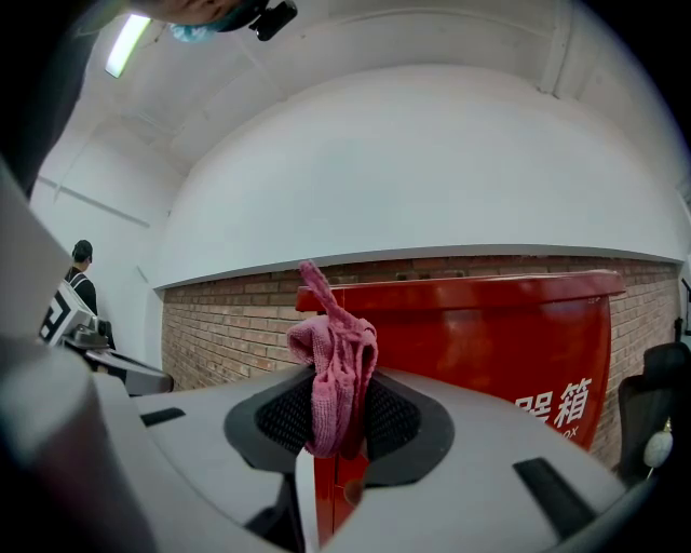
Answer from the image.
camera-to-point at (x=469, y=162) distance: 389 millimetres
nearer the camera, the point at (x=353, y=409) or the point at (x=366, y=169): The point at (x=353, y=409)
which nearer the point at (x=269, y=262) or the point at (x=430, y=402): The point at (x=430, y=402)
the point at (x=364, y=429) depth: 90 millimetres
the point at (x=303, y=160) depth value: 603 millimetres
true distance the point at (x=469, y=162) to the point at (x=269, y=262): 782 millimetres
straight-line distance the point at (x=353, y=409) to the point at (x=430, y=402): 50 millimetres
